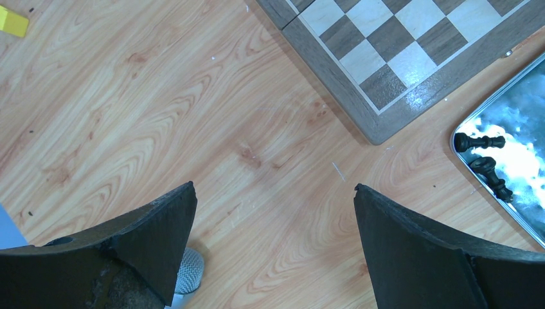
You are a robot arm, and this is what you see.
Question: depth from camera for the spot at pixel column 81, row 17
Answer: 34.1 centimetres

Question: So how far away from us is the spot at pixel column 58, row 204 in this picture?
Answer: 36.3 centimetres

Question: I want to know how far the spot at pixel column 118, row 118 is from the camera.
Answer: 33.8 centimetres

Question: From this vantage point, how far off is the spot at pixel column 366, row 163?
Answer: 28.2 centimetres

